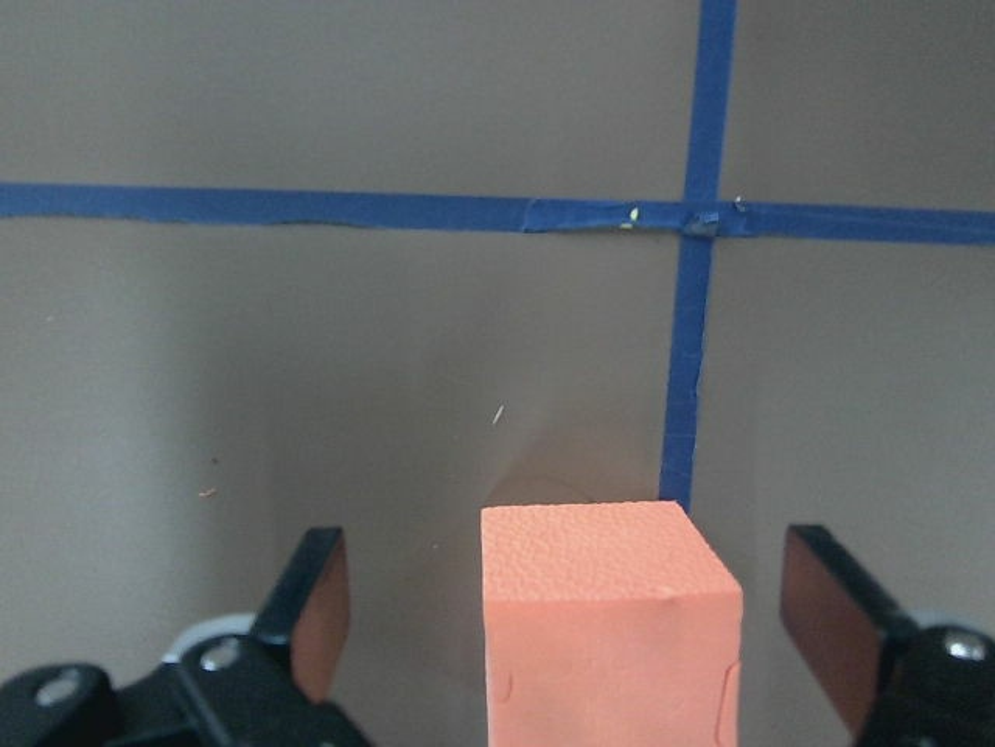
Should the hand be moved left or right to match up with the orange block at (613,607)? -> Horizontally, the orange block at (613,607) is offset from the gripper to the right.
